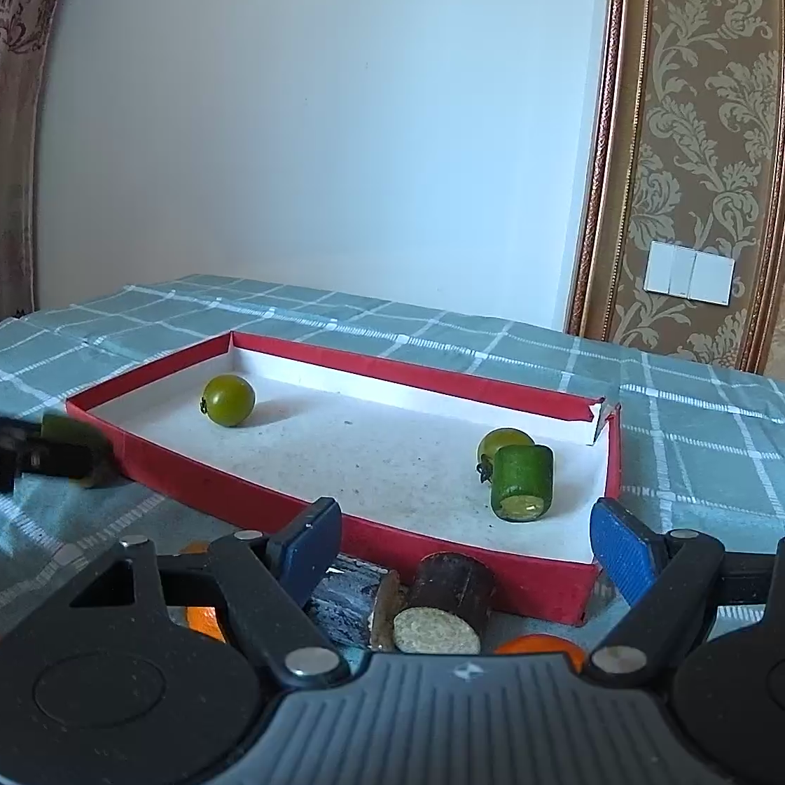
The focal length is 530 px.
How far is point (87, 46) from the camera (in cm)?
76.1
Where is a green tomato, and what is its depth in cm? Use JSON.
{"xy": [228, 397], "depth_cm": 31.1}
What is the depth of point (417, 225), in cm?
92.1
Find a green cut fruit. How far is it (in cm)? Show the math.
Position in the image: (520, 470)
Edges: (521, 521), (523, 445)
Size in the image = √((523 − 521)² + (521 − 445)²) = 76 px
Physical size ≈ 4.0 cm
Depth = focal length × physical size ÷ size in the image = 530 × 4.0 ÷ 76 = 27.9 cm
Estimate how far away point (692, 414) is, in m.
0.459
